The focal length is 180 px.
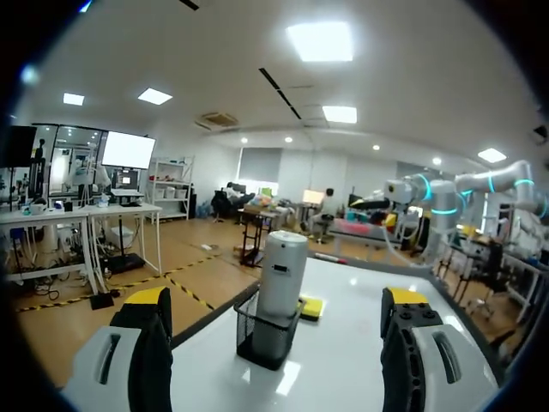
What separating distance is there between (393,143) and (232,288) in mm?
4200

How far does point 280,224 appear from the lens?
3.950 metres

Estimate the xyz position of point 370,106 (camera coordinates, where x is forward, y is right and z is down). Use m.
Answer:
(2.334, 1.496, -1.748)

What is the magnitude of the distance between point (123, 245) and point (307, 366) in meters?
2.796

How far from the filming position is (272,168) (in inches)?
203.91

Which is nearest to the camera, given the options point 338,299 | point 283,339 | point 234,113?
point 283,339

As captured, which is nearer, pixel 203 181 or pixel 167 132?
pixel 167 132

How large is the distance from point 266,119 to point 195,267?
3311mm

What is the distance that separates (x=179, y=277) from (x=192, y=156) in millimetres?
3702

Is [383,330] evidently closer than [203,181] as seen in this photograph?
Yes

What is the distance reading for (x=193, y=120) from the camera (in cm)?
372.9

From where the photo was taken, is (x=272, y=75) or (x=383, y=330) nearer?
(x=383, y=330)

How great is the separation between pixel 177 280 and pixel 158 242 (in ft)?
1.465

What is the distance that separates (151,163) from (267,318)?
15.636ft

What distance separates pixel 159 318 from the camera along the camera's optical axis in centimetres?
6.1

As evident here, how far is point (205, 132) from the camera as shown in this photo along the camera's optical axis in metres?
4.572

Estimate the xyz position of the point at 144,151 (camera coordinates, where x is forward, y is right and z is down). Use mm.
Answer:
(1510, -1475, -670)

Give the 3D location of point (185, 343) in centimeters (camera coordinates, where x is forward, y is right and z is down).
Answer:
(20.2, -14.7, 20.7)

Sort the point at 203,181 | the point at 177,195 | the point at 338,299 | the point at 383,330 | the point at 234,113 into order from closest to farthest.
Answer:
the point at 383,330 < the point at 338,299 < the point at 234,113 < the point at 177,195 < the point at 203,181

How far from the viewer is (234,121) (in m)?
3.834

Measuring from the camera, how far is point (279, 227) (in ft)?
12.946

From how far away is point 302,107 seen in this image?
292.6 centimetres

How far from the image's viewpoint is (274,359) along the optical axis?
195 mm
